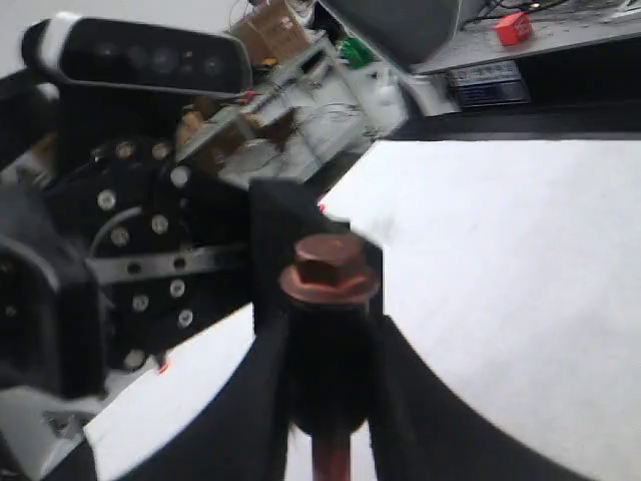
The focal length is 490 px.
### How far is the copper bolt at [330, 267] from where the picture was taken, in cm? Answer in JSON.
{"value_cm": 10.3}

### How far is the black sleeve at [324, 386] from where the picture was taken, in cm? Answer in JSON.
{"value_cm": 10.7}

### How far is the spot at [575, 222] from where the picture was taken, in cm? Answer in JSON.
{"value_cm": 48.1}

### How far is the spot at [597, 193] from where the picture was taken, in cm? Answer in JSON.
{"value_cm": 49.8}

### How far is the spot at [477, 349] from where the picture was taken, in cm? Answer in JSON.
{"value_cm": 42.4}

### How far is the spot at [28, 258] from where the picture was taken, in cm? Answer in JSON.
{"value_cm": 15.1}

